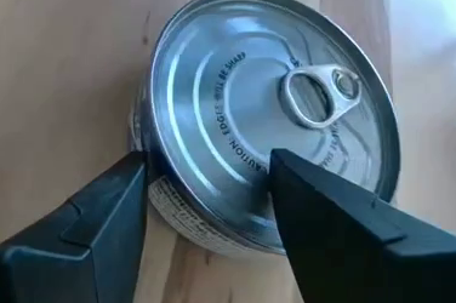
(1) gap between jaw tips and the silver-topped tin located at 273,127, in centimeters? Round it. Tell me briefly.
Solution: 2 centimeters from the fingertips.
